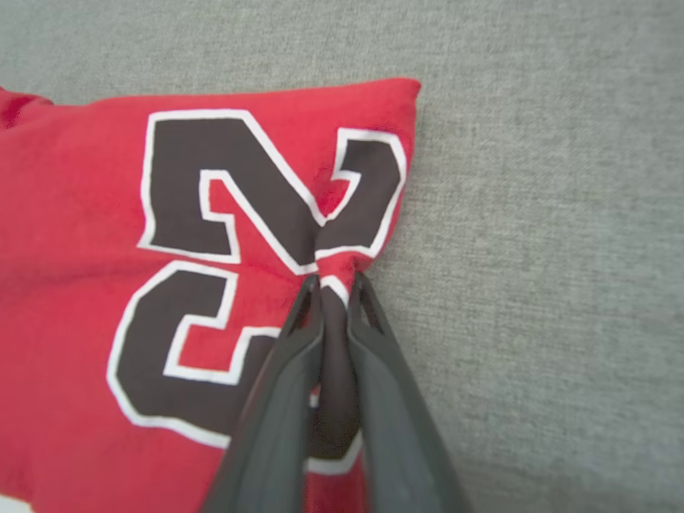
Operator: Give me the range from the camera to the spot at pixel column 376, row 222.
A. 3.6 inches
B. 1.9 inches
C. 7.0 inches
D. 13.7 inches
Robot: A
Operator: In this photo, does the spot at pixel column 450, row 365 lie less than 8.9 inches from the point the shot was taken from?
A. No
B. Yes
Robot: B
Operator: I'd like the distance from the camera to the spot at pixel column 30, row 414.
A. 2.1 inches
B. 6.5 inches
C. 3.7 inches
Robot: C
Operator: From the camera, how far is the spot at pixel column 582, row 278?
A. 3.7 inches
B. 7.8 inches
C. 1.7 inches
D. 0.8 inches
Robot: A
Operator: Could you work out the distance between the spot at pixel column 172, row 167 and the spot at pixel column 30, row 414?
A. 3.3 inches
B. 6.9 inches
Robot: A
Operator: dist the spot at pixel column 376, row 222 to the spot at pixel column 450, row 365?
A. 3.7 inches
B. 1.7 inches
Robot: B
Operator: I need to know: is the spot at pixel column 566, row 240 over 2 inches from the camera?
A. No
B. Yes
Robot: B
